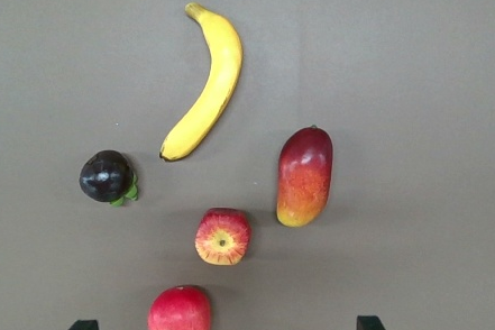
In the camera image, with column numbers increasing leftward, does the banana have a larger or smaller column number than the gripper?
larger

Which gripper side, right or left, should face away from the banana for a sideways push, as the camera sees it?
right

